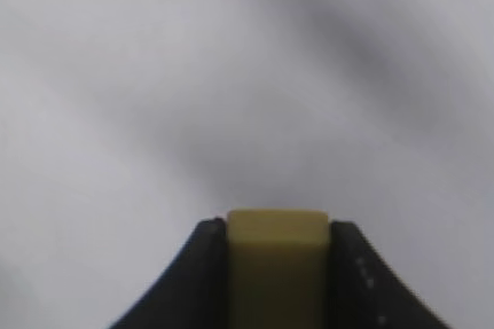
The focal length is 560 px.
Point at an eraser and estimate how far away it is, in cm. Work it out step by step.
Pixel: (275, 291)
Edges: (229, 292), (324, 294)
Size in pixels = √((324 − 229)² + (294 − 292)²) = 95 px
True size ≈ 1.8 cm
Distance = focal length × true size ÷ size in pixels = 560 × 1.8 ÷ 95 = 10.6 cm
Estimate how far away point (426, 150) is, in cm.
20.9
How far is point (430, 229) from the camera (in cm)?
21.6
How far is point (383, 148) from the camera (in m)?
0.208
